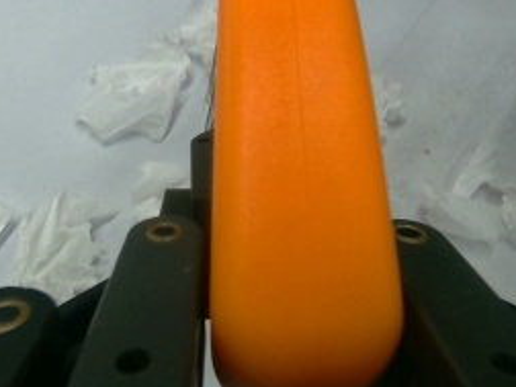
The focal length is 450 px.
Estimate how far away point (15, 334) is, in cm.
6.1
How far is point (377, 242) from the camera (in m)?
0.07
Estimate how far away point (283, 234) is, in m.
0.07
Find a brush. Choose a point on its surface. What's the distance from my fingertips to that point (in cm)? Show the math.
Where the fingertips would meet: pixel (251, 189), depth ≈ 10.8 cm
Brush: pixel (299, 187), depth ≈ 7.1 cm
Forward = object depth - fingertip depth = 7.1 - 10.8 = -3.7 cm
Right of the fingertips ≈ 0.6 cm
Down from the fingertips ≈ 0.1 cm
Distance = √(forward² + right² + down²) = √((-3.7)² + 0.6² + 0.1²) = 3.7 cm
